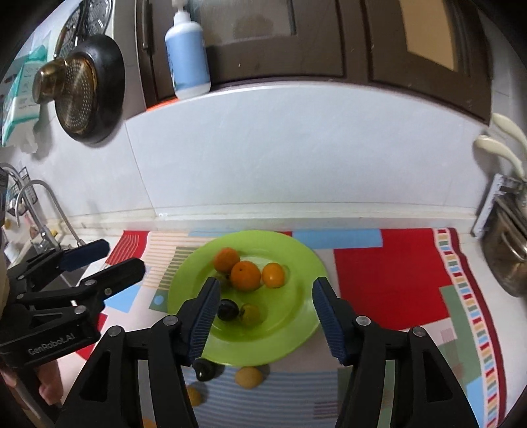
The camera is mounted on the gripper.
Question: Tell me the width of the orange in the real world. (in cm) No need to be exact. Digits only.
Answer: 4

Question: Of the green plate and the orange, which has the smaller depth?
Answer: green plate

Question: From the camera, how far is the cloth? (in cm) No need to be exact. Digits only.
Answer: 25

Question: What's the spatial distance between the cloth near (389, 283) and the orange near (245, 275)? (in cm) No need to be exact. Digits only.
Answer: 21

